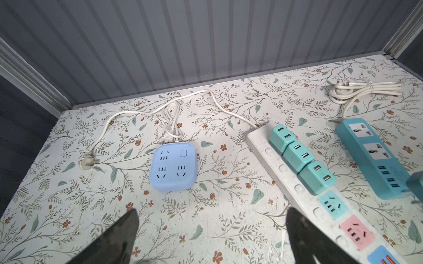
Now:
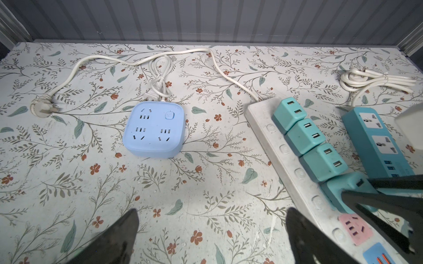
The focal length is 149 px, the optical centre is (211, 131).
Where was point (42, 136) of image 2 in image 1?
[87, 184]
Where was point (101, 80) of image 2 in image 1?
[126, 130]
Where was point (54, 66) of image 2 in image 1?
[90, 126]
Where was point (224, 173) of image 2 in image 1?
[234, 197]
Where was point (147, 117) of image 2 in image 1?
[165, 157]
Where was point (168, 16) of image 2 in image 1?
[173, 69]
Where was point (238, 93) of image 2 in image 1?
[238, 123]
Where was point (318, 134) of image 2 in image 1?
[307, 153]
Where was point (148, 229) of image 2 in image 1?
[176, 254]
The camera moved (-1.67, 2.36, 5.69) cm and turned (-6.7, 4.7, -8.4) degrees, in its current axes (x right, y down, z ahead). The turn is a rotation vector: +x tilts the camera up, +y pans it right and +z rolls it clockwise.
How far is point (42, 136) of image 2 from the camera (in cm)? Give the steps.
In image 1: (87, 184)
Lens distortion: small
Without the rotation = (87, 184) rotated by (6.7, -4.7, 8.4) degrees = (63, 148)
Disparity in x = 63 − 42 = 21 px
Pixels from centre = 63 − 211 = -148 px
Depth = (focal length × move right − pixels from centre × move ahead) ÷ disparity = (149 × (-1.67) − (-148) × 5.69) ÷ 21 = (-248.83 − (-842.12)) ÷ 21 = 593.29 ÷ 21 = 28.3 cm
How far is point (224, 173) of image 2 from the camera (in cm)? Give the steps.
In image 1: (234, 197)
Lens distortion: small, but non-square pixels can throw off triangulation
Depth ≈ 26.0 cm
